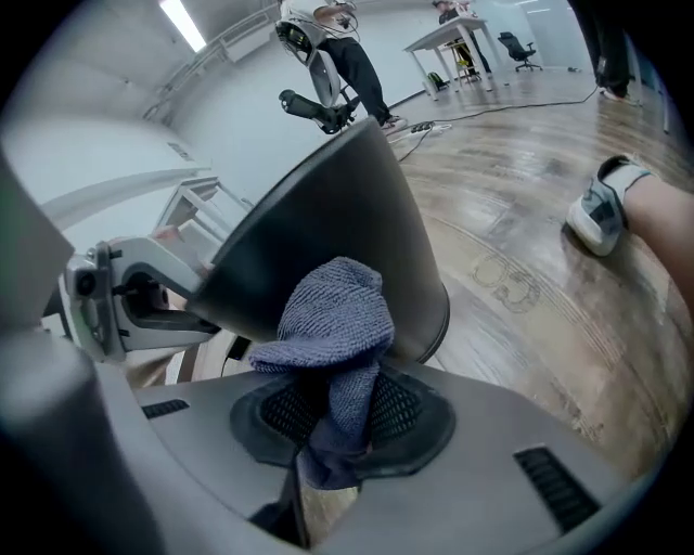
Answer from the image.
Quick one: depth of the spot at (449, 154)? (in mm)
Estimated at 446 mm.

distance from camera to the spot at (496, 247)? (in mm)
It's about 217 mm away.

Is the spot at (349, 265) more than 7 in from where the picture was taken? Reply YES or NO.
NO

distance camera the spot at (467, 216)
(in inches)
Maybe 11.2 in.

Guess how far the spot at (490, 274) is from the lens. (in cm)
20.5 cm from the camera.

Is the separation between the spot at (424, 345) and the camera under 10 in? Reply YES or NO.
YES

